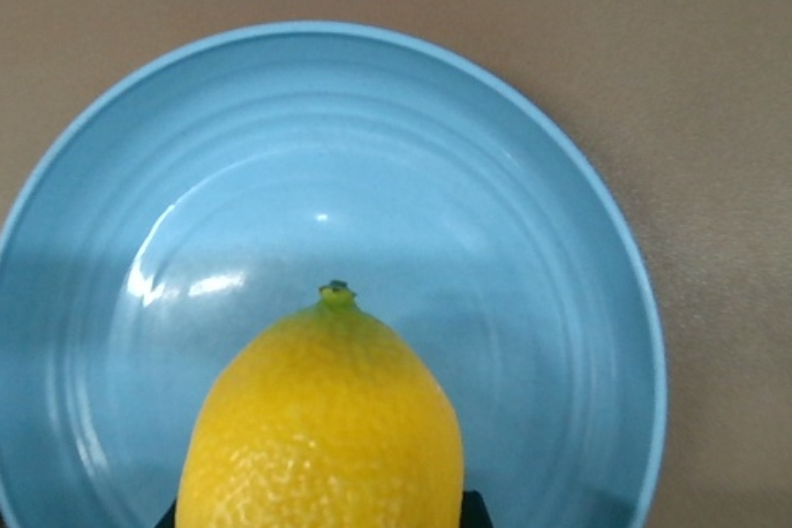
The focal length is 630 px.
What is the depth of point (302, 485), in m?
0.11
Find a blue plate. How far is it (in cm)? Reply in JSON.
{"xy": [277, 159], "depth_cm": 19.2}
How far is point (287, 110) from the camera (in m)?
0.19
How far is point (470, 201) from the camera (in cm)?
17.9
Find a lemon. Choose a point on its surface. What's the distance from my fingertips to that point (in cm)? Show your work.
Where the fingertips would meet: pixel (328, 516), depth ≈ 16.4 cm
Lemon: pixel (321, 488), depth ≈ 11.0 cm
Forward = object depth - fingertip depth = 11.0 - 16.4 = -5.4 cm
Right of the fingertips ≈ 0.2 cm
Down from the fingertips ≈ -2.4 cm
Straight-line distance = √(forward² + right² + down²) = √((-5.4)² + 0.2² + (-2.4)²) = 5.9 cm
